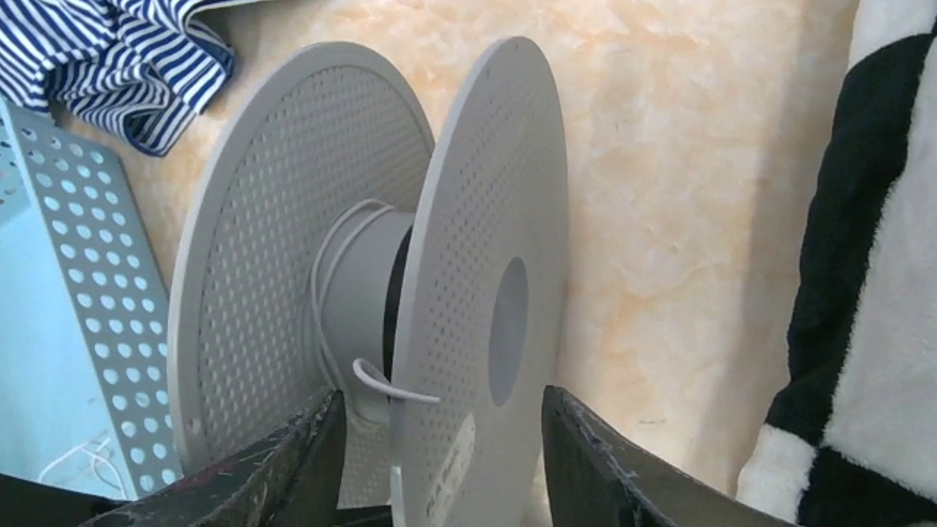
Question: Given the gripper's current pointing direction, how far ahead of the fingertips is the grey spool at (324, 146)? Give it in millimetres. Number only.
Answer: 88

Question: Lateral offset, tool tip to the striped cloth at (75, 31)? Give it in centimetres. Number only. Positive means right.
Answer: -25.8

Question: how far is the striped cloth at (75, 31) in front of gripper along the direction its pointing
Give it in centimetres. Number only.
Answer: 34.1

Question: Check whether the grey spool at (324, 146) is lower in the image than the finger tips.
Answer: no

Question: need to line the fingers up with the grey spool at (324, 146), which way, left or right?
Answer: left

